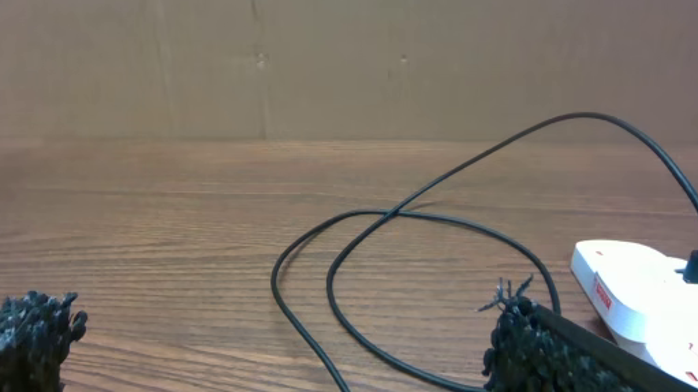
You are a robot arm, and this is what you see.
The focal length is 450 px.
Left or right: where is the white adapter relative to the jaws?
Right
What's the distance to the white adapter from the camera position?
Approx. 257 mm
